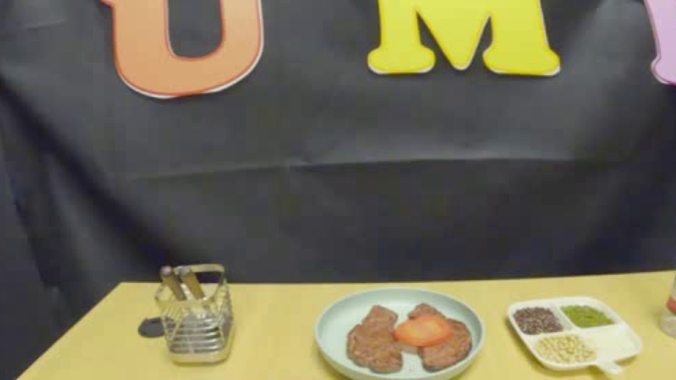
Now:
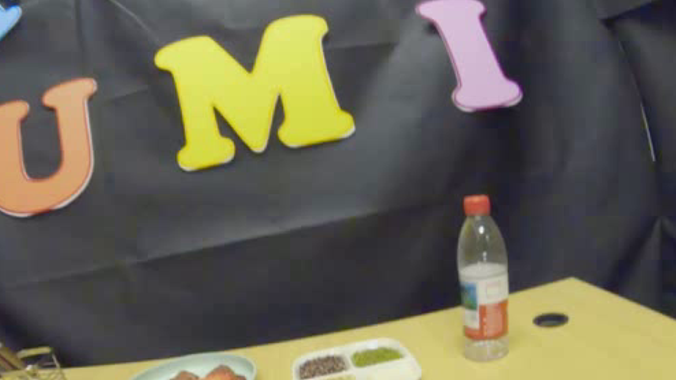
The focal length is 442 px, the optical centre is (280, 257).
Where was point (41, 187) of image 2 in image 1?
[191, 68]
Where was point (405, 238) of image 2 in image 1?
[583, 192]
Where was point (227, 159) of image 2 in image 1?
[425, 70]
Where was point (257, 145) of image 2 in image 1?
[460, 63]
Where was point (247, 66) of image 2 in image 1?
out of view
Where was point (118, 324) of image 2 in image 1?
[267, 238]
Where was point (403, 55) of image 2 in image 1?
[607, 12]
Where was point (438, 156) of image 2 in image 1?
[632, 119]
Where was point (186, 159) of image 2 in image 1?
[379, 61]
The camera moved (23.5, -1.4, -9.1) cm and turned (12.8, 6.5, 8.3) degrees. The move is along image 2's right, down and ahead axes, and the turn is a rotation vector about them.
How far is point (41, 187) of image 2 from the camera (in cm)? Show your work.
In image 1: (191, 68)
Lens distortion: too large to triangulate
Estimated depth ≈ 84.0 cm
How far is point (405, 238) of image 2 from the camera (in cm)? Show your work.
In image 1: (583, 192)
Lens distortion: too large to triangulate
Estimated depth ≈ 85.7 cm
